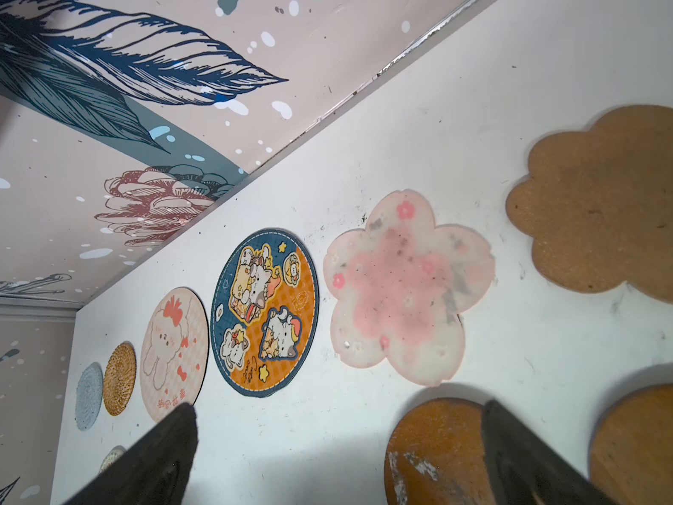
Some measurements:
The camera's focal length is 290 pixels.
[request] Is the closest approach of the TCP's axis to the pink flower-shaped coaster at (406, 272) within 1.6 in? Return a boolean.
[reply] false
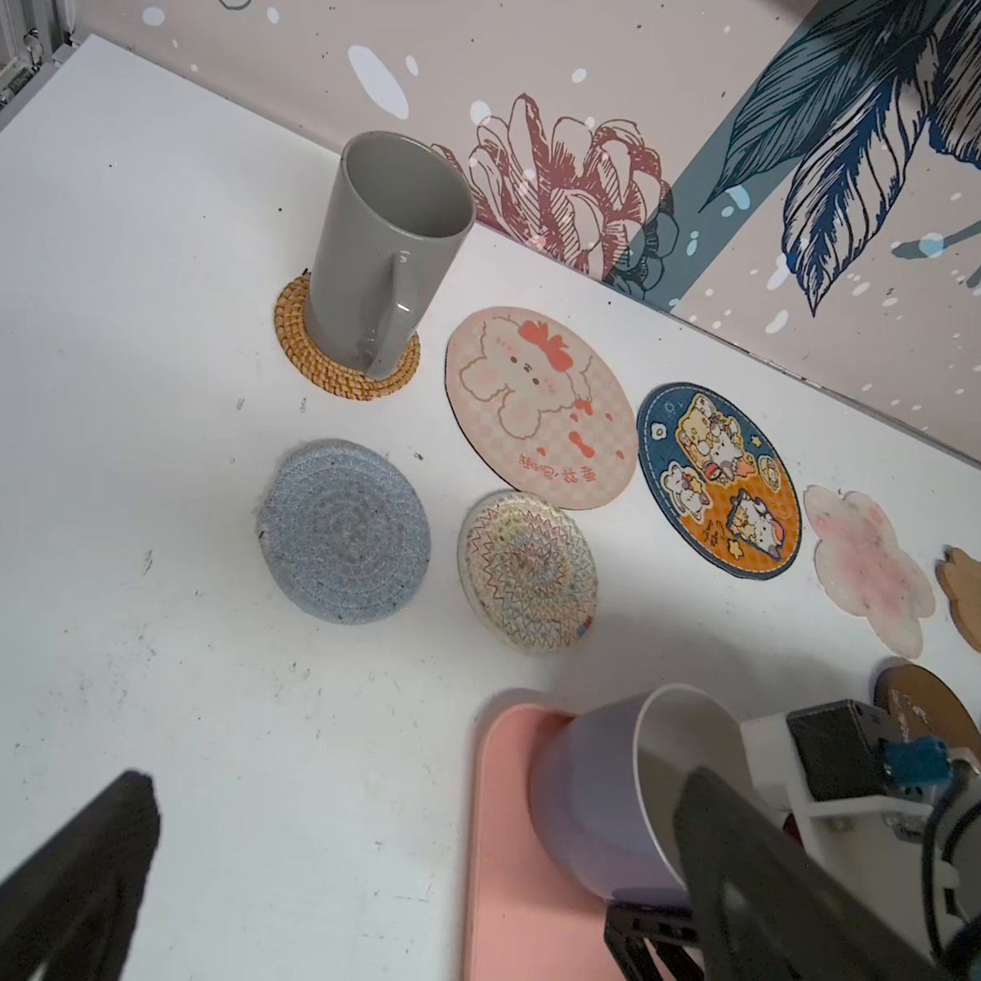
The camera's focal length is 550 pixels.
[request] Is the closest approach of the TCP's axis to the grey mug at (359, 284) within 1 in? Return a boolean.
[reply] false
